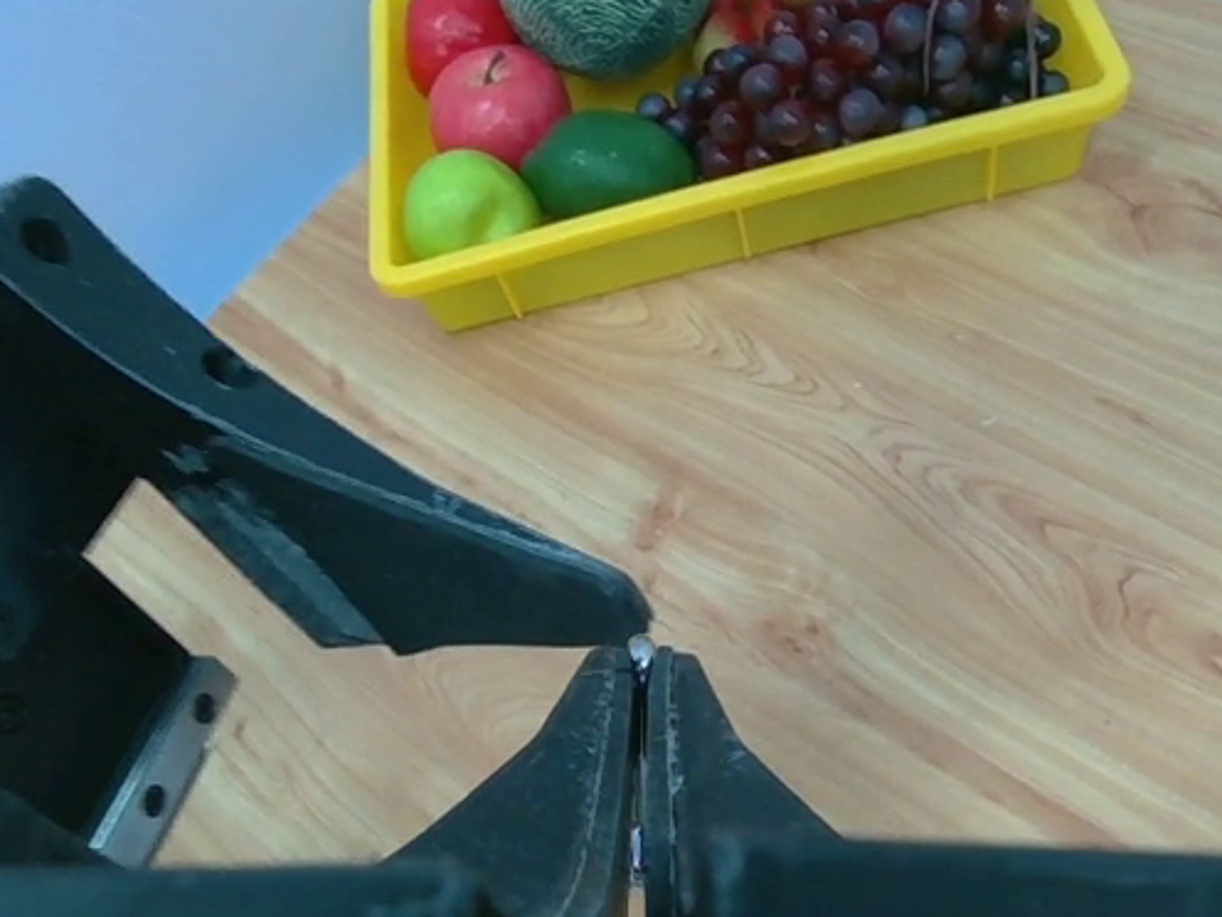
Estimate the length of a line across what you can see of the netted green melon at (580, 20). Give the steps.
True size ≈ 10.1 cm
Edges: (511, 20), (700, 20)
Apparent size = 700 - 511 = 189 px
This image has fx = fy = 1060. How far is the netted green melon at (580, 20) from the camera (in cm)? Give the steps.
Distance = focal length * true size / apparent size = 1060 * 10.1 / 189 = 56.6 cm
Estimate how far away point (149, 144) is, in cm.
60.7
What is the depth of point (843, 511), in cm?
48.1
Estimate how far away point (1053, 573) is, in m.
0.447
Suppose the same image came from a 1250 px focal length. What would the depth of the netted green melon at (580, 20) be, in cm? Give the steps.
Distance = focal length * true size / apparent size = 1250 * 10.1 / 189 = 66.8 cm
